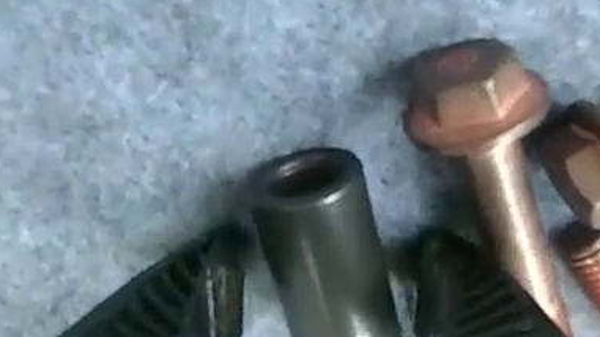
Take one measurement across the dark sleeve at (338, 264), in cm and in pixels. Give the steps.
Actual size ≈ 1.9 cm
Endpoints: (275, 282), (383, 253)
Apparent size = √((383 - 275)² + (282 - 253)²) = 112 px
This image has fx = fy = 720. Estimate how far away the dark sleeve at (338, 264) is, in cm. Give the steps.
Distance from the camera = focal length × actual size / apparent size = 720 × 1.9 / 112 = 12.2 cm
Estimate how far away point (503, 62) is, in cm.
11.3
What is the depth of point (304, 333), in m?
0.125
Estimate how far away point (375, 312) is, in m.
0.124
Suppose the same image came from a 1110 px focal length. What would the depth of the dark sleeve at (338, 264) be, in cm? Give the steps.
Distance from the camera = focal length × actual size / apparent size = 1110 × 1.9 / 112 = 18.8 cm
